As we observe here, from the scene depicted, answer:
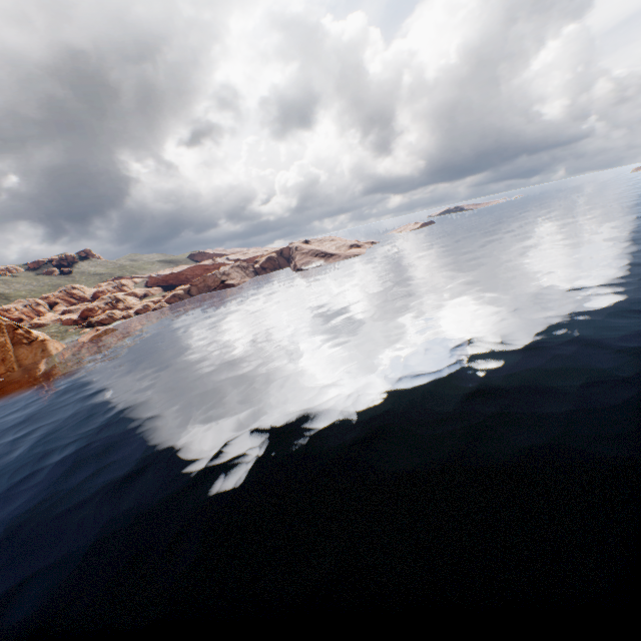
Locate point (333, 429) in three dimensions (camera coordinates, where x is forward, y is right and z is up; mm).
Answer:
(26219, 1024, -8890)

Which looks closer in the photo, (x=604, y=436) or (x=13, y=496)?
(x=604, y=436)

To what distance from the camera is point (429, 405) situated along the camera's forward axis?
26234mm

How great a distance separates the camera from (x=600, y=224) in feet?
256

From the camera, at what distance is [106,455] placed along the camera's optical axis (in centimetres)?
3064

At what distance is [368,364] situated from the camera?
35.9m

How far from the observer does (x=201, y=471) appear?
25047mm

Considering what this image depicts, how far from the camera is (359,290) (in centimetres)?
7144

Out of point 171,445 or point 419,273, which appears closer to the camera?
point 171,445

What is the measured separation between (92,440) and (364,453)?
97.7 feet

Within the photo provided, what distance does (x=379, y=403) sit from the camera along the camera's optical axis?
1109 inches

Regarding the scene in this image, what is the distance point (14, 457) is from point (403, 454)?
41.1m

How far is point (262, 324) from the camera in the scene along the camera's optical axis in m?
63.9

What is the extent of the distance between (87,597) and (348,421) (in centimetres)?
1878

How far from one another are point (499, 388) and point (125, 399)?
1747 inches

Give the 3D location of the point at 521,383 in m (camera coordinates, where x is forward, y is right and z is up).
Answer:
(26.11, 16.36, -5.10)

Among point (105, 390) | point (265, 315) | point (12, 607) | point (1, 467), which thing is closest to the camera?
point (12, 607)

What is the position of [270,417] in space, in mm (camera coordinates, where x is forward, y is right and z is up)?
(30109, -4658, -9080)

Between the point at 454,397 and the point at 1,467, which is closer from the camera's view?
the point at 454,397

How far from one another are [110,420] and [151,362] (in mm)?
20074

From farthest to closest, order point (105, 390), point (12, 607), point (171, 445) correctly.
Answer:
point (105, 390) → point (171, 445) → point (12, 607)

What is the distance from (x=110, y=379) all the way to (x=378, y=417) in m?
47.7

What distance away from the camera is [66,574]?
18953 millimetres
